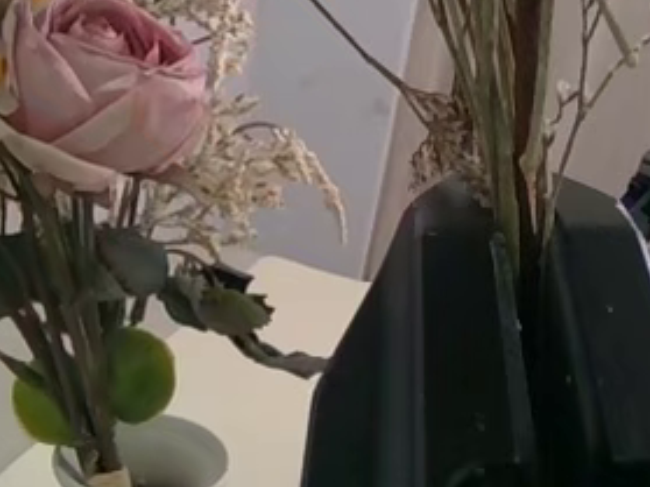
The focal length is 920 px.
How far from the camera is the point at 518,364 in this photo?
0.217 feet

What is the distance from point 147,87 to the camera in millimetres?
192

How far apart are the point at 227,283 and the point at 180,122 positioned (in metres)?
0.057

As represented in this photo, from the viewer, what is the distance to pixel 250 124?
245 mm

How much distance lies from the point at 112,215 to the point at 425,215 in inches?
6.40

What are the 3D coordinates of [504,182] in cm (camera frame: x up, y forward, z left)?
(0.5, 7.6, -1.5)

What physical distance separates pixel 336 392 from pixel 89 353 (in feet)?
0.607

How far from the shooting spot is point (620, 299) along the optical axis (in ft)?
0.225

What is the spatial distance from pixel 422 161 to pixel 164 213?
0.513 ft

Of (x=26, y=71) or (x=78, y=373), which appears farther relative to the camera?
(x=78, y=373)

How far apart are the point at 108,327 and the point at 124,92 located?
7.7cm

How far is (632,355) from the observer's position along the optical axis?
0.065 meters

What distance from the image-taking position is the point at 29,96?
0.187 meters

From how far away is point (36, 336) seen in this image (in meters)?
0.242

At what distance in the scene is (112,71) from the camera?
7.39 inches

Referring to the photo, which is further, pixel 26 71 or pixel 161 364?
pixel 161 364

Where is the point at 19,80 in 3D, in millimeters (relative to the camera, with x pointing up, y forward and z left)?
(33, 186, 61)

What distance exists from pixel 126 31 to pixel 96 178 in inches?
1.26

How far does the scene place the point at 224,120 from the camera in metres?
0.238

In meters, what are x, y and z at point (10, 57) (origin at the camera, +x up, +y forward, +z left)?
(0.037, 0.185, 0.062)
